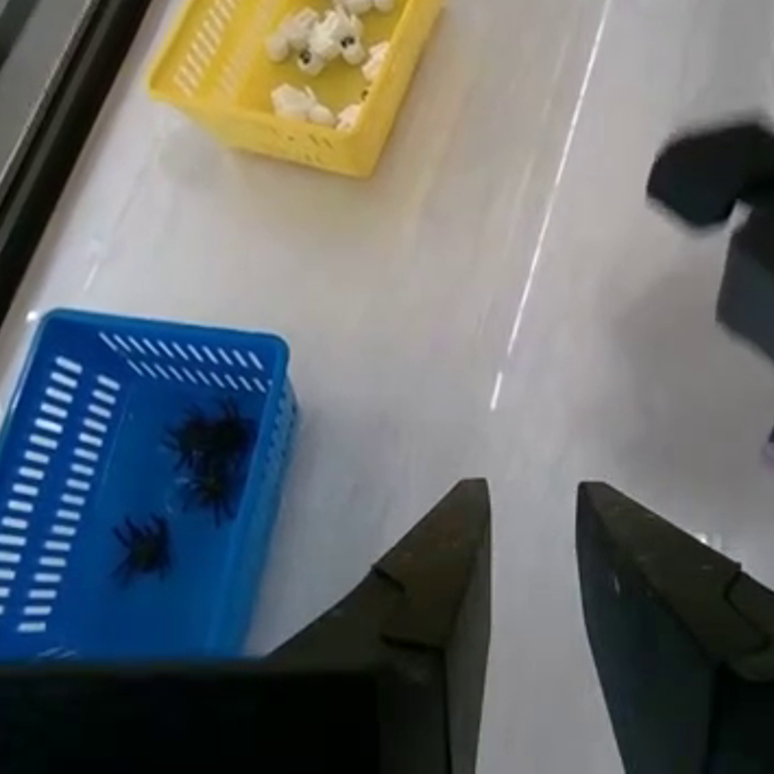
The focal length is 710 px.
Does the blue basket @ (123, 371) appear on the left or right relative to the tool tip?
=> left
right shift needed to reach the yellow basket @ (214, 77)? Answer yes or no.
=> no
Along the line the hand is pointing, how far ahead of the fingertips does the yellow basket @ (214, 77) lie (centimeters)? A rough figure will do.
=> 30 centimeters
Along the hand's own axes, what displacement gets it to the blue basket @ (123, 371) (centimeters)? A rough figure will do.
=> left: 18 centimeters, down: 5 centimeters, forward: 22 centimeters
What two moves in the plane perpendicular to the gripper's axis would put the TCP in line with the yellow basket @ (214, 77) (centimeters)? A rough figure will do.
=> left: 15 centimeters, up: 8 centimeters
